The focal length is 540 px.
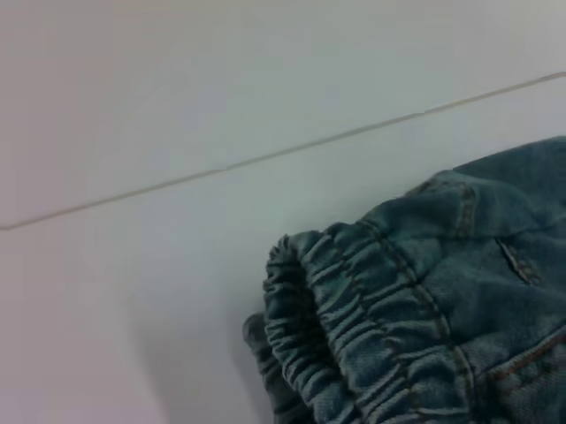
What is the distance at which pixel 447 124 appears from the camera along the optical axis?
0.348 m

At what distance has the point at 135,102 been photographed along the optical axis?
0.367 meters

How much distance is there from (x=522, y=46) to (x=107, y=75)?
305 mm

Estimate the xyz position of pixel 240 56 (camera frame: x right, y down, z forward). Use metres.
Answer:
(-0.027, -0.118, 0.402)

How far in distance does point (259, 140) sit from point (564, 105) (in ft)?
0.667

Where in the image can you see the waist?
[353, 326]

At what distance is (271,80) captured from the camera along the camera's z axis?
38.1 centimetres

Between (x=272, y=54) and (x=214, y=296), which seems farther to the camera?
(x=272, y=54)

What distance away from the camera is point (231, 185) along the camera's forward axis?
1.026 ft

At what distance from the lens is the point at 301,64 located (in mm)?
394

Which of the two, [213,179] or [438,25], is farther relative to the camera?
[438,25]

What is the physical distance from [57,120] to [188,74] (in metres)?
0.095

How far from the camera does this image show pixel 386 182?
31.2 centimetres

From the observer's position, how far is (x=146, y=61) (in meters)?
0.398

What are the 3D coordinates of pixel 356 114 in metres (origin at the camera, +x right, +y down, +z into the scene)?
(0.052, -0.066, 0.354)

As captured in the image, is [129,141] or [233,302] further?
[129,141]

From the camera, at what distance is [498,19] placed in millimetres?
431

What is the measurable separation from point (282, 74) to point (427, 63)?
0.105 meters
